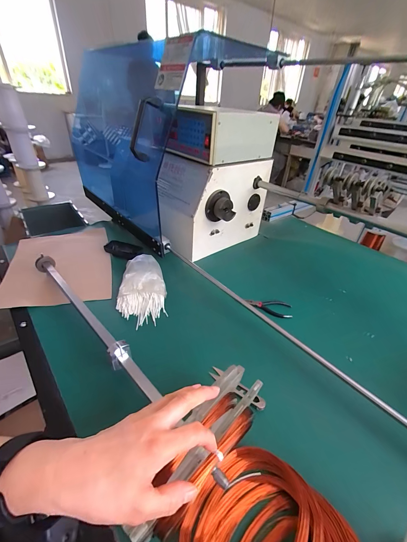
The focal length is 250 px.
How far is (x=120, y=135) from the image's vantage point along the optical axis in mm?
2248

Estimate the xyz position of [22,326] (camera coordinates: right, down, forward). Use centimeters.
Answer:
(-36.5, 11.2, 49.6)

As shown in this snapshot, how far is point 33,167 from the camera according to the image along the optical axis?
2161mm

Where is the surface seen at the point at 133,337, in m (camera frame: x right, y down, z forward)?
(-0.145, 0.137, 0.507)

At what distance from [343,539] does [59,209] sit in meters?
2.599

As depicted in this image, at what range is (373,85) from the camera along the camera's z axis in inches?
35.68

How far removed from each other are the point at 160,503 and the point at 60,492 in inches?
3.06

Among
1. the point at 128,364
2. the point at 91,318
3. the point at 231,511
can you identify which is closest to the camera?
the point at 231,511

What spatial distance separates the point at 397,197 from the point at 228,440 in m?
2.436

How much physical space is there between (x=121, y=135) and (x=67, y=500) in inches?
99.85

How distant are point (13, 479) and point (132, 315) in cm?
35.2

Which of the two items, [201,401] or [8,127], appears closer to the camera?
[201,401]

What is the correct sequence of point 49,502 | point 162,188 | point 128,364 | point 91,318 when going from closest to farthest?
point 49,502 → point 128,364 → point 91,318 → point 162,188

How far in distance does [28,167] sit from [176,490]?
107.02 inches

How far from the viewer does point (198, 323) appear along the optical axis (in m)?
0.523

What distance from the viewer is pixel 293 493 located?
296 mm

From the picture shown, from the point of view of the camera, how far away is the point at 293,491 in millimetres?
297

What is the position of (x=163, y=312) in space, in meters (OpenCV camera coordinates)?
(-0.091, 0.093, 0.557)

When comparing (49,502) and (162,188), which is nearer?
(49,502)

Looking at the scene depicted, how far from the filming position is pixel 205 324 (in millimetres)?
520

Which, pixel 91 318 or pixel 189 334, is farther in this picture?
pixel 189 334

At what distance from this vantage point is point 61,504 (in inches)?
7.34

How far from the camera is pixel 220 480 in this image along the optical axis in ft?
0.884
